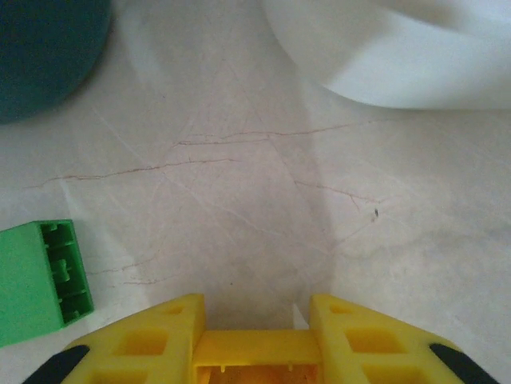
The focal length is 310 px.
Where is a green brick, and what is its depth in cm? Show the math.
Location: (36, 282)
Opposite edges: (21, 225), (48, 332)
Size in the image = √((48 − 21)² + (332 − 225)²) = 110 px
True size ≈ 3.1 cm
Depth = focal length × true size ÷ size in the image = 310 × 3.1 ÷ 110 = 8.7 cm
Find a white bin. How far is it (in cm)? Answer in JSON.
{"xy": [399, 56], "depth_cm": 5.5}
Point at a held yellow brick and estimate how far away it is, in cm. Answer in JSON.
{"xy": [255, 349], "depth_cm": 7.6}
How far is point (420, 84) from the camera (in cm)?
6.5
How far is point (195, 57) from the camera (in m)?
0.103
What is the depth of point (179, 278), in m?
0.099
